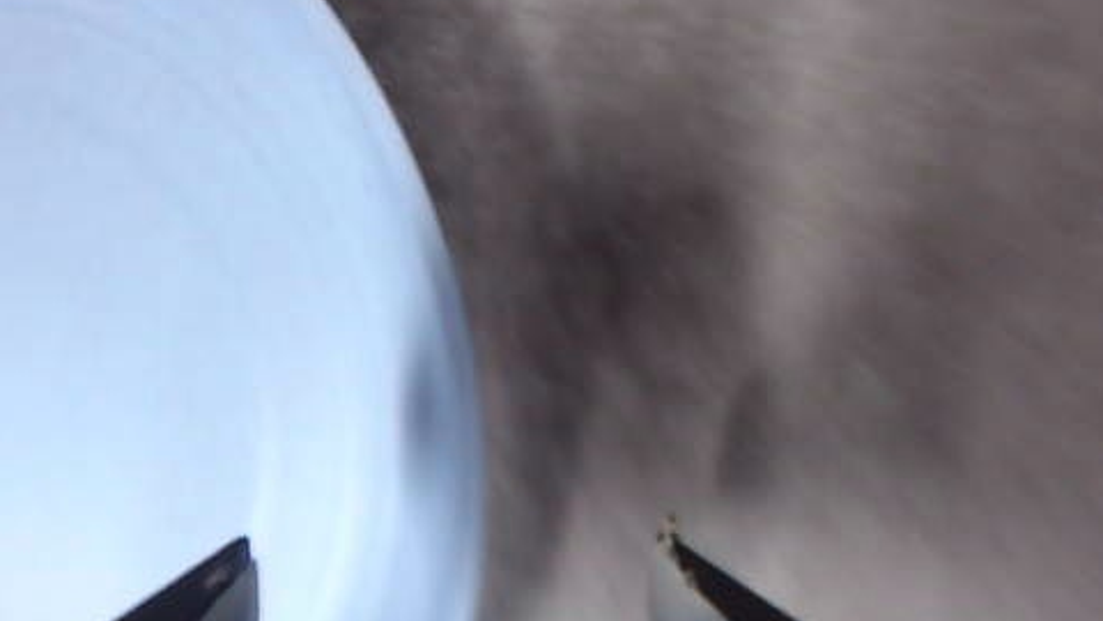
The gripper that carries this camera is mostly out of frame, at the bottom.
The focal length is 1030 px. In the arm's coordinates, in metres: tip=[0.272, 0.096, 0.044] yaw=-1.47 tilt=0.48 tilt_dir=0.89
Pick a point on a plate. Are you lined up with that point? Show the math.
Plate: pixel (81, 293)
Going straight down, the gripper lands at: (541, 553)
Gap right in the image ~ -0.079 m
Gap up in the image ~ 0.038 m
Image right, in the arm's axes = (cos(yaw), sin(yaw)) = (cos(-1.47), sin(-1.47)) = (0.101, -0.995)
Image up, in the arm's axes = (-sin(yaw), cos(yaw)) = (0.995, 0.101)
Move = gap right * image right + gap up * image up = -0.079 * (0.101, -0.995) + 0.038 * (0.995, 0.101) = (0.030, 0.082) m
New position = tip + move = (0.272, 0.096) + (0.030, 0.082) = (0.302, 0.178) m
Distance to move = sqrt(0.030**2 + 0.082**2) = 0.087 m
Lined up (within 0.02 m)? 0.087 >= 0.02, so no
